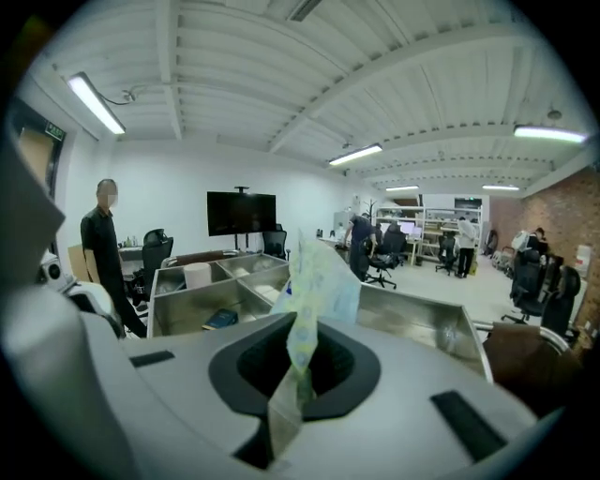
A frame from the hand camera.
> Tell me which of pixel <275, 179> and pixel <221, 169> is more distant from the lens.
pixel <275, 179>
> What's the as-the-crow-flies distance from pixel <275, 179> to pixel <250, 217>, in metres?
1.07
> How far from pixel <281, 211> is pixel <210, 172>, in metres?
1.65
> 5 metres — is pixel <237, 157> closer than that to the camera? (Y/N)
Y.
